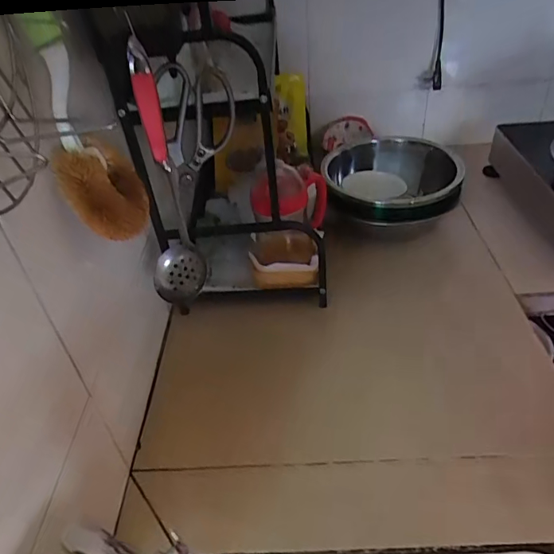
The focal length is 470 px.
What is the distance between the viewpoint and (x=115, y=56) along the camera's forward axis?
44.2cm

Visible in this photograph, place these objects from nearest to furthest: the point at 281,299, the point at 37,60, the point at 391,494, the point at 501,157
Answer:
the point at 37,60 → the point at 391,494 → the point at 281,299 → the point at 501,157

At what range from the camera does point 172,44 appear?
43.8 cm

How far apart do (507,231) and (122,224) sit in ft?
2.49

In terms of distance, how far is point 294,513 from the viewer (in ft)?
1.68

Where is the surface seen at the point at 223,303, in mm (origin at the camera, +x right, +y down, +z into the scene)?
(-79, 39, 700)

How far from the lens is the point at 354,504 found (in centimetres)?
51.2

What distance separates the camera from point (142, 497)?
1.675ft

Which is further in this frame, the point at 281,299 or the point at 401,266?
the point at 401,266

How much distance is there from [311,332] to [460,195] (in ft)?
1.05

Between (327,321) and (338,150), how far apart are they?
1.013 feet

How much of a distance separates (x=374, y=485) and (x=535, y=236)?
1.983 feet

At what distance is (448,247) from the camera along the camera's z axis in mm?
825

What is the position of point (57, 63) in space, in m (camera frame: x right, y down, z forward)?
(-0.160, -0.156, 0.346)

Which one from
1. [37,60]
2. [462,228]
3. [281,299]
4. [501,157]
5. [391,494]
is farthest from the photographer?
[501,157]

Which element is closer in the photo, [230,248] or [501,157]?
[230,248]

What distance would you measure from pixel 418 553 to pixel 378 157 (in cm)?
67.1

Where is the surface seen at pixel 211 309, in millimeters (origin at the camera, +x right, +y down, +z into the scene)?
(-97, 48, 704)

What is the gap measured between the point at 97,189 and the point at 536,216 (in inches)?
31.88

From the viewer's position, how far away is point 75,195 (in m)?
0.38

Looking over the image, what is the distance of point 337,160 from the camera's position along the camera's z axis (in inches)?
33.35

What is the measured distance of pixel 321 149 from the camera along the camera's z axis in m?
0.97

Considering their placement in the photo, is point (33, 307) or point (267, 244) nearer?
point (33, 307)
